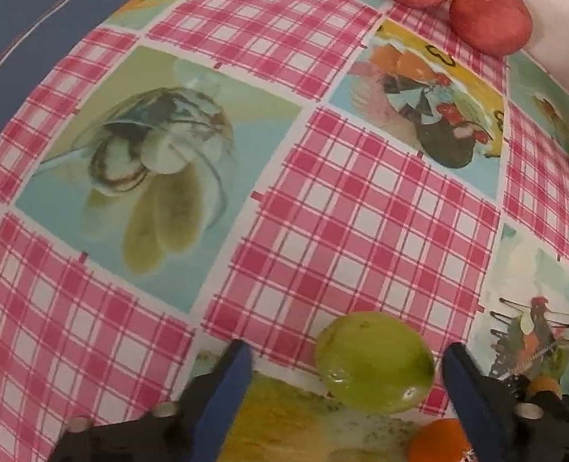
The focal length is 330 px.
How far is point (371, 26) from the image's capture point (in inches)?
7.73

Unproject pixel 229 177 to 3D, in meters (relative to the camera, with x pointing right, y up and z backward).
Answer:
(-0.025, 0.024, -0.147)

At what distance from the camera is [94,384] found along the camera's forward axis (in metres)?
0.110

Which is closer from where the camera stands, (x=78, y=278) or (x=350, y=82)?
(x=78, y=278)

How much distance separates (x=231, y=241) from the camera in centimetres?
13.9

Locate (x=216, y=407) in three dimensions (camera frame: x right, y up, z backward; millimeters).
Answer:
(-21, -48, -79)

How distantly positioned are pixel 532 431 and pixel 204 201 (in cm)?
14.5

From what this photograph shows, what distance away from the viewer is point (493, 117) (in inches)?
7.53

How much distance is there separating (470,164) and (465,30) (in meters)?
0.149

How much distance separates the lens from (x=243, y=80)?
16.4 cm

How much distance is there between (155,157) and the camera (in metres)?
0.145

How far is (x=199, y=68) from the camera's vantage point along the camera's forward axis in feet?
0.534

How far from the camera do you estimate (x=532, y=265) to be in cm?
15.9

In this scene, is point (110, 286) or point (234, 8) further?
point (234, 8)

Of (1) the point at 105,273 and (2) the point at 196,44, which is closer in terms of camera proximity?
(1) the point at 105,273

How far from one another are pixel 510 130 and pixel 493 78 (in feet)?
0.204

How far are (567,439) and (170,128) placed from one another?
193 millimetres

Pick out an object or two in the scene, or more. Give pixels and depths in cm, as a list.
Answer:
- green mango (374,363): 9.9 cm
- nearby tangerine (442,454): 9.7 cm
